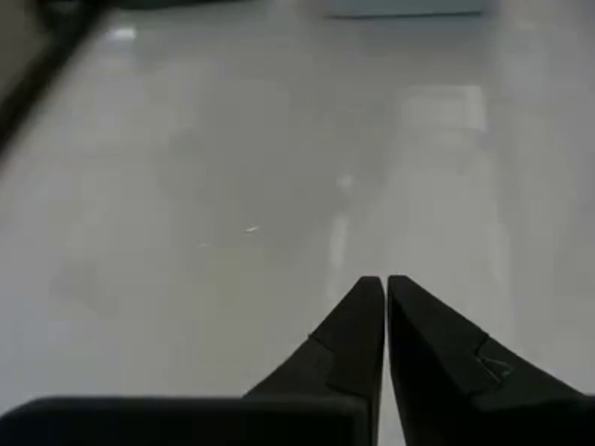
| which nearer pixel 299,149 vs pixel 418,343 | Pixel 418,343. |
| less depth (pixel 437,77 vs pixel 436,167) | Pixel 436,167. |
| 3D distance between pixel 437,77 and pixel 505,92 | 2.3 in. |
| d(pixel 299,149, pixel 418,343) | 12.5 in. |
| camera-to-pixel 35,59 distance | 19.3 in. |
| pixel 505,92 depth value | 15.3 in. |
